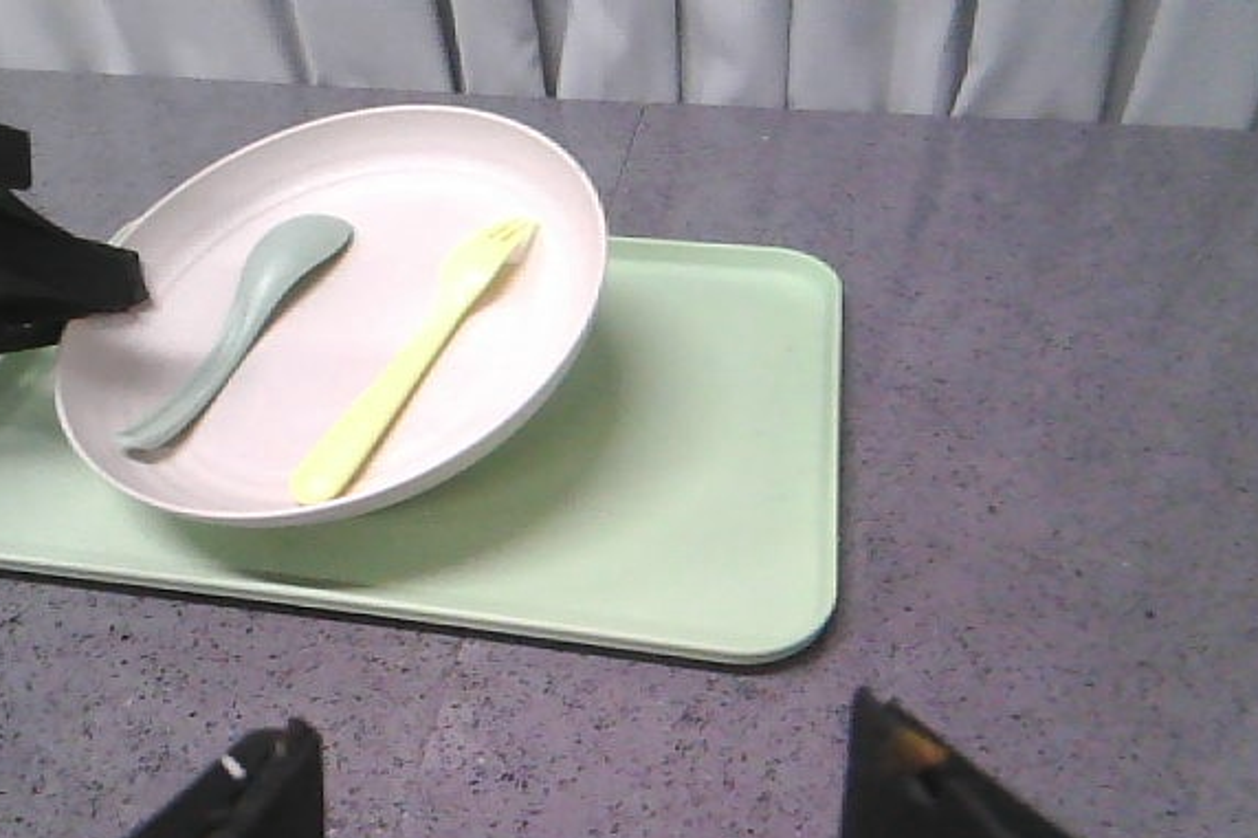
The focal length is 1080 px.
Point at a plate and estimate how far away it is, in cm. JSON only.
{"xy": [418, 177], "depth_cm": 49.9}
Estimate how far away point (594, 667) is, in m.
0.375
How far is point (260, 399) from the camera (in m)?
0.463
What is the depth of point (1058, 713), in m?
0.355
